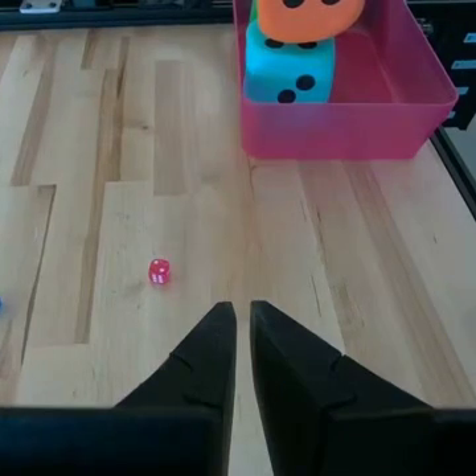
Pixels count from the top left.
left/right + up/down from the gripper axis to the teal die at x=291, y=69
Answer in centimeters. right by 6.5; up by 7.0
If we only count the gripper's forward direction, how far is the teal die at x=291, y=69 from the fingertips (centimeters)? 30.8
